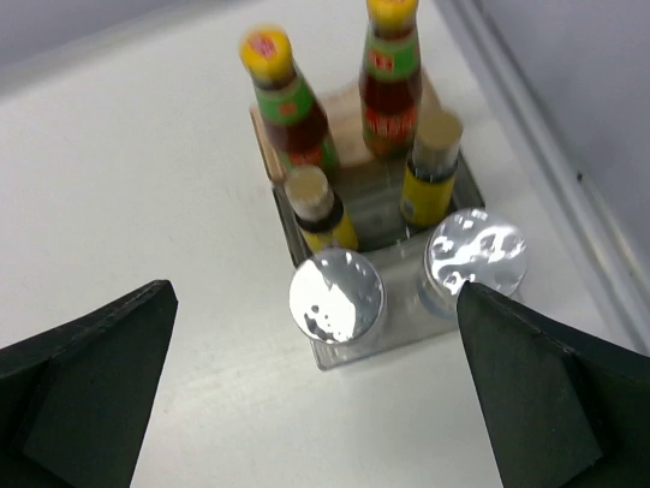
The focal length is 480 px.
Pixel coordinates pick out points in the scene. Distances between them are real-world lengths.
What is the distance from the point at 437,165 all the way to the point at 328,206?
80 millimetres

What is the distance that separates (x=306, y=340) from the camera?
1.399 feet

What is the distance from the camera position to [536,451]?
9.8 centimetres

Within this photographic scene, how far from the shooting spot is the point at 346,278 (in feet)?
0.92

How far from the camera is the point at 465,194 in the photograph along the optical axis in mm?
394

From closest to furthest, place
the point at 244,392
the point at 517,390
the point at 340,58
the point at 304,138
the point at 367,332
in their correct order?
the point at 517,390 → the point at 367,332 → the point at 304,138 → the point at 244,392 → the point at 340,58

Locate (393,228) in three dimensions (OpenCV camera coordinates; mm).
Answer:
(63, -14, 440)

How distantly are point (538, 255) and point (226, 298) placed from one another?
0.28 m

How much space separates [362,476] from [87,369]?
1.142 feet

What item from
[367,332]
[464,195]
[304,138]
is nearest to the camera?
[367,332]

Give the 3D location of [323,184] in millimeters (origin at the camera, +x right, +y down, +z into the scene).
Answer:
(-1, -37, 296)

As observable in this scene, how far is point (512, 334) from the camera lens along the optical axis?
108 millimetres

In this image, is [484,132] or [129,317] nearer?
[129,317]

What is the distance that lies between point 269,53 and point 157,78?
11.70 inches

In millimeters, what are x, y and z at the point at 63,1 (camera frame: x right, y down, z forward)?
(-294, -272, 507)

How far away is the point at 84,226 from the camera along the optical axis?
484 millimetres

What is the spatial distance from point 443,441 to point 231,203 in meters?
0.29

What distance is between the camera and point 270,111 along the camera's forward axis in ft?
1.07

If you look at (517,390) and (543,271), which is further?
(543,271)

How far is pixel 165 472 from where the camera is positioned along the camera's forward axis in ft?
1.35

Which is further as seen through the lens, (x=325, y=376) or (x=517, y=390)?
(x=325, y=376)

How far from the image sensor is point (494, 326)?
11.9 centimetres

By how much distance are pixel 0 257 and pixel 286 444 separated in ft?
1.17
